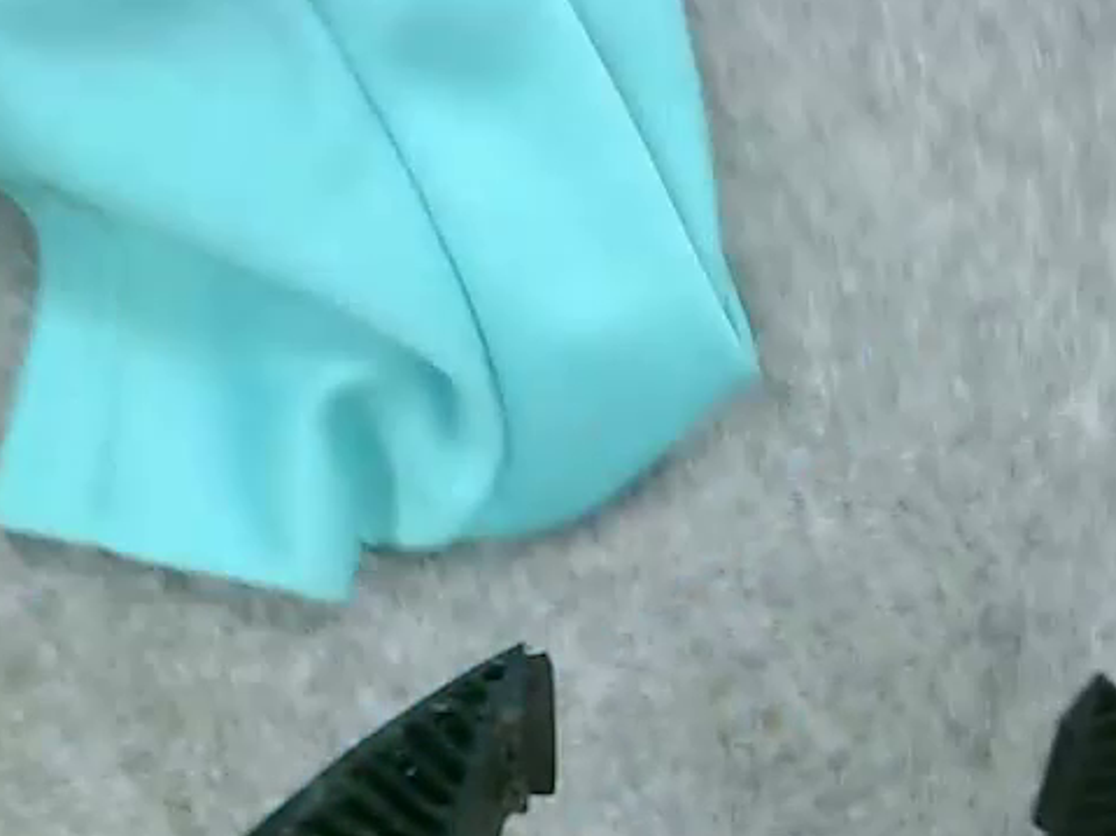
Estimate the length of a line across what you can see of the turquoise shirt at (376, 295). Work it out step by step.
Real span ≈ 13.1 cm
Endpoints: (38, 295), (737, 295)
Span in pixels = 737 - 38 = 699 px
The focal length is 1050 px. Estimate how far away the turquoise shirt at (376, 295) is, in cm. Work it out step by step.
Distance from the camera = focal length · real span / span in pixels = 1050 · 13.1 / 699 = 19.7 cm
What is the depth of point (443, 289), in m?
0.21
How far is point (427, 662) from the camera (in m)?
0.22
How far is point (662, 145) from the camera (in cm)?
21.2
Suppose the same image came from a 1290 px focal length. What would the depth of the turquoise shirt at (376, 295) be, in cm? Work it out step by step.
Distance from the camera = focal length · real span / span in pixels = 1290 · 13.1 / 699 = 24.2 cm
